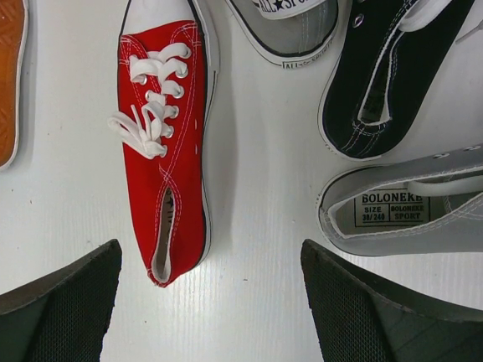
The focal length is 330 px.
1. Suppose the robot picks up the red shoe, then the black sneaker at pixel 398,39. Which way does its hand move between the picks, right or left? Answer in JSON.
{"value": "right"}
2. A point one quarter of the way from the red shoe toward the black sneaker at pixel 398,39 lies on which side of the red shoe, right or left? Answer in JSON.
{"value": "right"}
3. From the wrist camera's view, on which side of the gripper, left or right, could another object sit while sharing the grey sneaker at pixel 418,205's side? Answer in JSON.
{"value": "right"}
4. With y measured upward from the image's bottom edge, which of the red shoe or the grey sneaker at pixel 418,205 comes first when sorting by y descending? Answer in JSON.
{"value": "the red shoe"}
